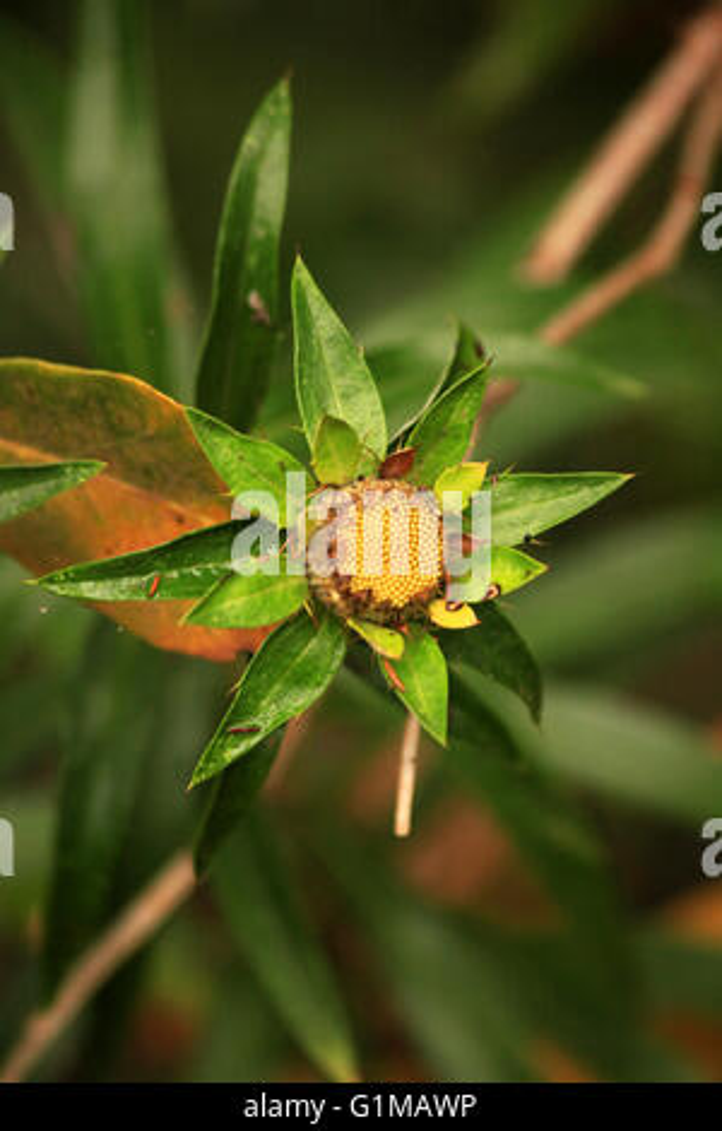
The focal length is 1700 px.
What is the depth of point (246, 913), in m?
0.441
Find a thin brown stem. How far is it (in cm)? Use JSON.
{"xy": [407, 776], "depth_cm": 30.9}
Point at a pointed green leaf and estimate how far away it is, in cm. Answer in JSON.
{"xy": [249, 268], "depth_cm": 34.2}
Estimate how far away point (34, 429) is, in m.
0.312
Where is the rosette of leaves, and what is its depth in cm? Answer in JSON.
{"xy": [350, 593], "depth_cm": 29.1}
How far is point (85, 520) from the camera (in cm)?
31.1
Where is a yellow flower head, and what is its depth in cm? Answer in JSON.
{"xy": [383, 552], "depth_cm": 28.6}
